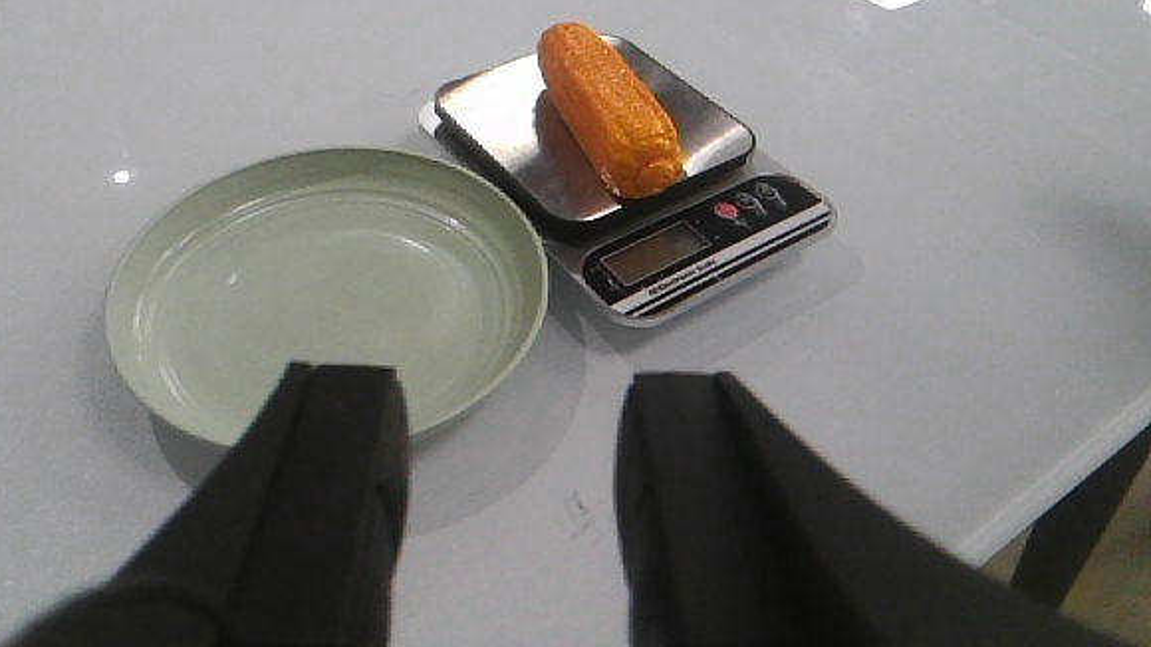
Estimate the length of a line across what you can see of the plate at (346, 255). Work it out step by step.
True size ≈ 19.5 cm
Edges: (107, 305), (547, 282)
Size in pixels = √((547 − 107)² + (305 − 282)²) = 441 px
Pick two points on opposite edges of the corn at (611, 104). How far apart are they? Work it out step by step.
True size ≈ 4.2 cm
Edges: (572, 130), (644, 84)
Size in pixels = √((644 − 572)² + (130 − 84)²) = 85 px
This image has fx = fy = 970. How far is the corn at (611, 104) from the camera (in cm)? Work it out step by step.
Depth = focal length × true size / size in pixels = 970 × 4.2 / 85 = 47.9 cm
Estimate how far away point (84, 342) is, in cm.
45.0
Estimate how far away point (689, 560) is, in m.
0.084
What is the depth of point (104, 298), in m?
0.472
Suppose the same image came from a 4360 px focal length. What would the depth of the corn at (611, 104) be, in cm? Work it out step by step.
Depth = focal length × true size / size in pixels = 4360 × 4.2 / 85 = 215.4 cm
